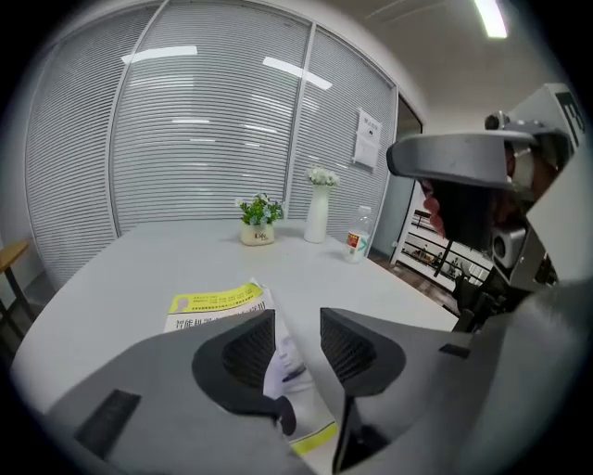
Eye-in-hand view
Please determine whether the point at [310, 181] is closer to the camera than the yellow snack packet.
not found
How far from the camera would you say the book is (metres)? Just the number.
0.223
